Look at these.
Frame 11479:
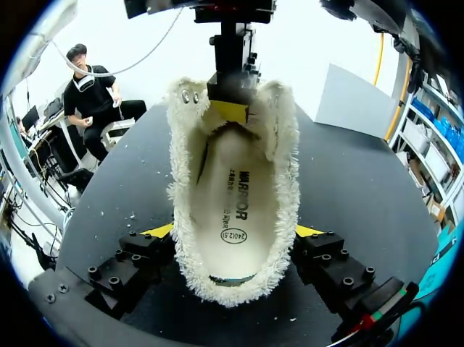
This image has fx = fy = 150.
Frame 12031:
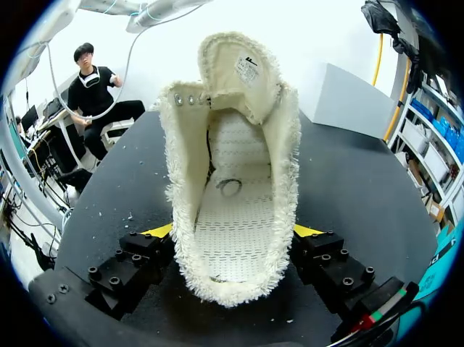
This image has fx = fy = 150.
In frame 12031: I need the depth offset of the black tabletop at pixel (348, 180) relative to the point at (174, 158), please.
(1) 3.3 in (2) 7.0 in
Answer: (1) 3.3 in
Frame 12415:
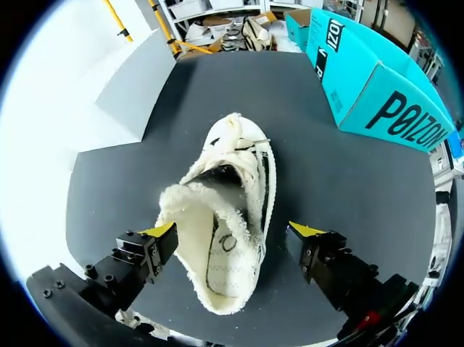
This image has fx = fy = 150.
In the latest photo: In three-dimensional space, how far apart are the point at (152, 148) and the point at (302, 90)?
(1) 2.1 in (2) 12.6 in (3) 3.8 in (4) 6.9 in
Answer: (2) 12.6 in
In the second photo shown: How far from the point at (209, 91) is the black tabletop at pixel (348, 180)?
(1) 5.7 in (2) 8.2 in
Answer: (2) 8.2 in
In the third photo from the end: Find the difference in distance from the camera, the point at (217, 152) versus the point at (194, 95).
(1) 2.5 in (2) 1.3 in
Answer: (2) 1.3 in
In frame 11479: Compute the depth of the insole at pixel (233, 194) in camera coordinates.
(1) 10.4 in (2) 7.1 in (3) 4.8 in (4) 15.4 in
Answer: (3) 4.8 in
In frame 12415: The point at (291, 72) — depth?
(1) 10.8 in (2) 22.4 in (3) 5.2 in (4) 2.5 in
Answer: (1) 10.8 in
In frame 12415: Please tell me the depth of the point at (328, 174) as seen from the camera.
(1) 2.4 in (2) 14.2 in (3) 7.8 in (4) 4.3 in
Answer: (3) 7.8 in
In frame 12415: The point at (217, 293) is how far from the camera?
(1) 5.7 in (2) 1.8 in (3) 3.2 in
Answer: (1) 5.7 in
